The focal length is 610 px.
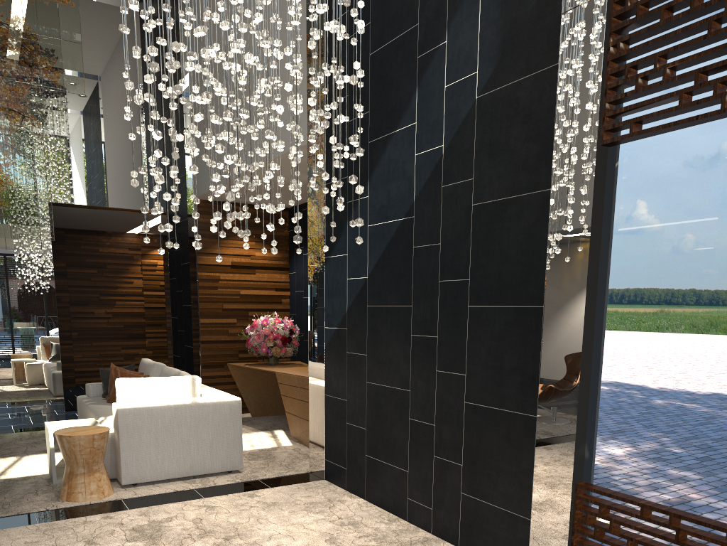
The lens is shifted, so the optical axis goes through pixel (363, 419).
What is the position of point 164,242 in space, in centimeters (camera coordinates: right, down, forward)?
(-296, -264, 910)

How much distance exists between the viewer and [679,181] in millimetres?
2414

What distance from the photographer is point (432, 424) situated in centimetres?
391

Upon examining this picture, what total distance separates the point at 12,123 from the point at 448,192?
19.6ft

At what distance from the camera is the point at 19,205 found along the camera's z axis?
7.13m

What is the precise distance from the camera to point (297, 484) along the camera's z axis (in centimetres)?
512

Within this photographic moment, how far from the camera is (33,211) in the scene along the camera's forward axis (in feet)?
23.7

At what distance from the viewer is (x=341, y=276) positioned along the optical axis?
4735 mm

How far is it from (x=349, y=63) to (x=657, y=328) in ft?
10.3

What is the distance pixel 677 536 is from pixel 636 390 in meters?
0.63

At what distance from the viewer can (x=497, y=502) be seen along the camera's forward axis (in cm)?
347

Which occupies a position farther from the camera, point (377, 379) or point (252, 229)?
point (252, 229)

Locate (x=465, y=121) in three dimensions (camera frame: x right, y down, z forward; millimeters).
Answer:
(570, -1669, 3422)

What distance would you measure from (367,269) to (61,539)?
273 centimetres

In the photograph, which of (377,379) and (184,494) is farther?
(184,494)

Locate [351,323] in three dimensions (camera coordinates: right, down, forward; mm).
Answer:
(-95, -736, 4679)

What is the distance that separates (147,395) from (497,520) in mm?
3166

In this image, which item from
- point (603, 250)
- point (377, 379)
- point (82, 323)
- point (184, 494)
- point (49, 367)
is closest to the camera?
point (603, 250)

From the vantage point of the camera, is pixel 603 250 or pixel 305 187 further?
pixel 305 187

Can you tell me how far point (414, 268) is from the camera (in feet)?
12.9

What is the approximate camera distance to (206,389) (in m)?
5.86

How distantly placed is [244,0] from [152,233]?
6255mm

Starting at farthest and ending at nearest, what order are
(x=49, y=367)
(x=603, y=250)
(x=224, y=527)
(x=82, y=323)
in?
(x=82, y=323)
(x=49, y=367)
(x=224, y=527)
(x=603, y=250)
